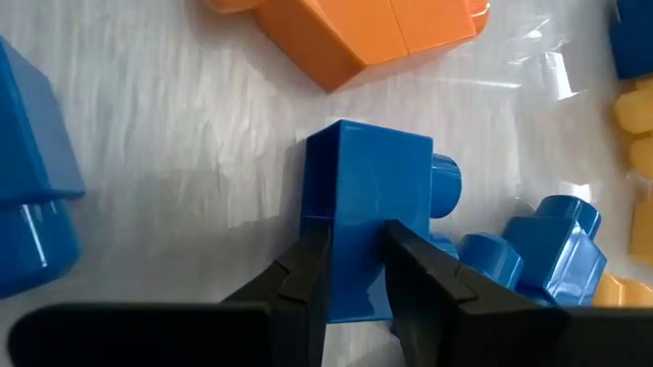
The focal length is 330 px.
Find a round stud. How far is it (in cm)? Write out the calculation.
Pixel: (447, 184)
Edge pixels: (446, 156), (446, 215)
Size in the image = 215 - 156 = 59 px
Physical size: about 2.3 cm
Distance = focal length * physical size / size in the image = 330 * 2.3 / 59 = 12.9 cm
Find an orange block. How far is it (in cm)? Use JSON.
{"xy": [368, 37], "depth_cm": 10.7}
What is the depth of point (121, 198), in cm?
10.3
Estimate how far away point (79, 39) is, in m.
0.101
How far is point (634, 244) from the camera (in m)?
0.210
